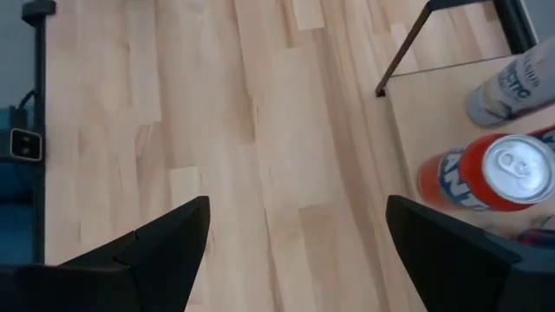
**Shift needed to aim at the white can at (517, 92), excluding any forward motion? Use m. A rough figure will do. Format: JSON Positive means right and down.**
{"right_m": 0.22, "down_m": -0.02}

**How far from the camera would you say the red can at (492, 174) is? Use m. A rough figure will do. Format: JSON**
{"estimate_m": 0.22}

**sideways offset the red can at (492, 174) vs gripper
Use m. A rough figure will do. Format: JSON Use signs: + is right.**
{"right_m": 0.16}

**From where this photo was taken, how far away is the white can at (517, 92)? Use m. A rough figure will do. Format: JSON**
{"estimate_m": 0.27}

